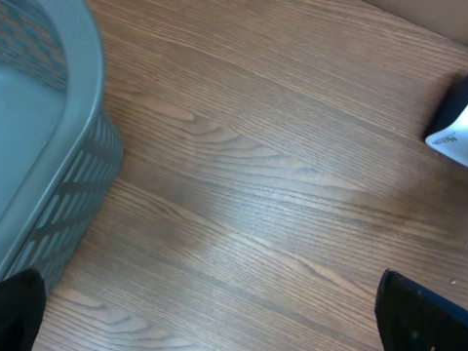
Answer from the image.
Give the distance from the end effector fingertips to the grey basket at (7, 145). Report lengths in cm.
Answer:
approx. 44 cm
